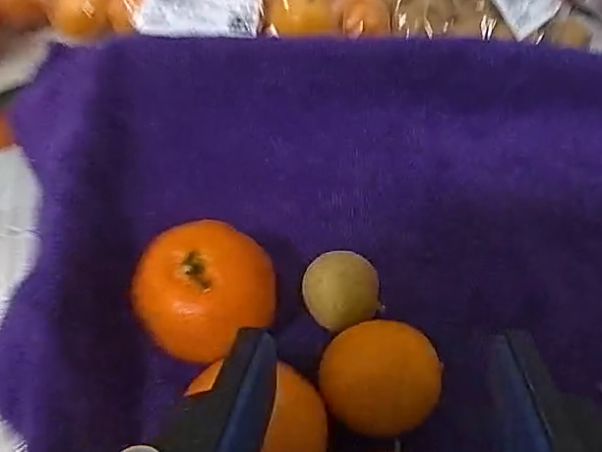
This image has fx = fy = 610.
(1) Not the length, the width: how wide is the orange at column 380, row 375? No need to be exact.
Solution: 3 centimeters
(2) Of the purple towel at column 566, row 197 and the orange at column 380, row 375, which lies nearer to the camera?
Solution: the orange
